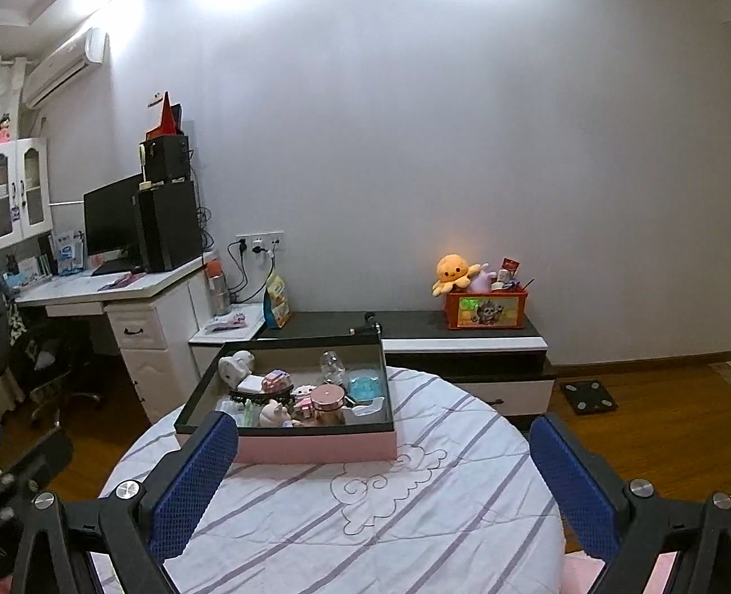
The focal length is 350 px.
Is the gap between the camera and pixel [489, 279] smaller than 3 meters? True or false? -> True.
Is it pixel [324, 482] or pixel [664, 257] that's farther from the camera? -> Pixel [664, 257].
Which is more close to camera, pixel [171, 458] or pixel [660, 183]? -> Pixel [171, 458].
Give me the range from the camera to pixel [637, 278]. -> About 1.41 meters.
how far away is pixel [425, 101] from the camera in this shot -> About 1.30 meters.
